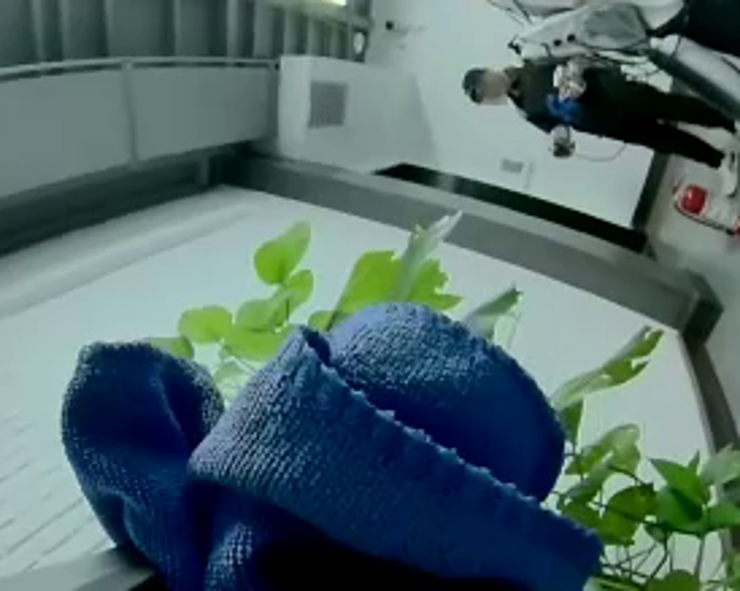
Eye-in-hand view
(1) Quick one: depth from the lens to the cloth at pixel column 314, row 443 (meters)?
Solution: roughly 0.077m
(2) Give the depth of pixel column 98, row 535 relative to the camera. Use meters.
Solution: roughly 0.688m
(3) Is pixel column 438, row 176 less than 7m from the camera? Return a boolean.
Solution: true
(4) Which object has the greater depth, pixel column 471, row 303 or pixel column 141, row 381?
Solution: pixel column 471, row 303
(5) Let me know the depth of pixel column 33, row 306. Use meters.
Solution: roughly 1.378m
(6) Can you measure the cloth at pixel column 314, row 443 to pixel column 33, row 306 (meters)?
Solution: roughly 1.925m
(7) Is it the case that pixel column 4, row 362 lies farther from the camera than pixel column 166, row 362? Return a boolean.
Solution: true
